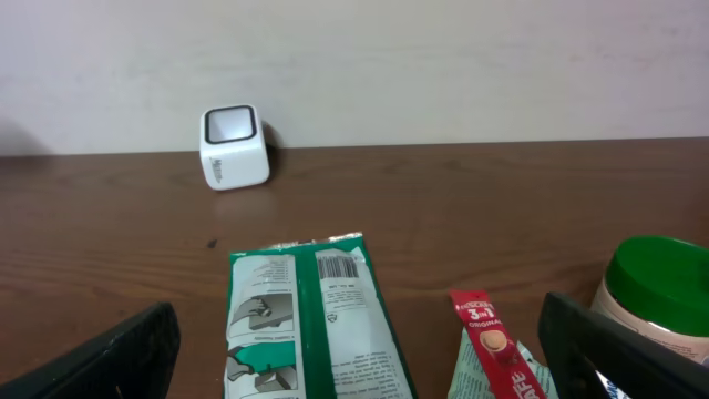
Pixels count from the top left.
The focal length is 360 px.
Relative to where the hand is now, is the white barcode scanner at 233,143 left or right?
Left
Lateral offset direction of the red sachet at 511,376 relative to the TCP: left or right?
Right
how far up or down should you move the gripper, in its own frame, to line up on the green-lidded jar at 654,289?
6.4 cm down
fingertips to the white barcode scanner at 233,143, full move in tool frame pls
16.4 cm left, 6.5 cm down and 40.4 cm forward
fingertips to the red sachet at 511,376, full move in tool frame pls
9.8 cm right, 11.9 cm down and 8.3 cm forward
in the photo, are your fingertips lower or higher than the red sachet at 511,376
Higher
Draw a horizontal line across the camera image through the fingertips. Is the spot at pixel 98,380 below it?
Yes
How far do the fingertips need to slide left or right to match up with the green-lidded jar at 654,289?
17.6 cm right
